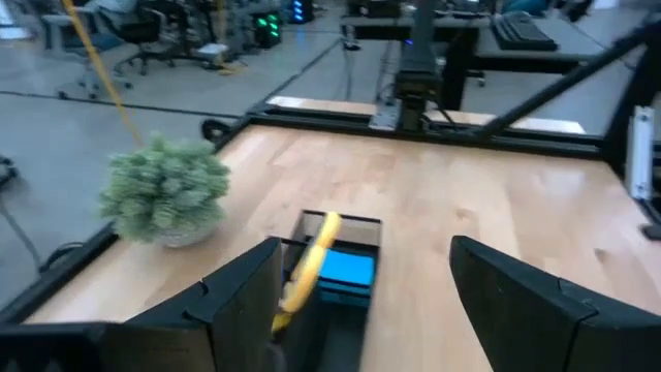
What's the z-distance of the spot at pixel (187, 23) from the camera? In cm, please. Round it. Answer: 443 centimeters
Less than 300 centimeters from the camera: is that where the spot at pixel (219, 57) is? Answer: No
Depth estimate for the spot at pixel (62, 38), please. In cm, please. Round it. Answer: 321 centimeters
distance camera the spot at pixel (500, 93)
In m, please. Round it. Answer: 3.05 meters
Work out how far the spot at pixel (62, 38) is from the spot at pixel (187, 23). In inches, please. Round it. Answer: 63 inches
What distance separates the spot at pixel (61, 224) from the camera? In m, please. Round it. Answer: 1.83 meters
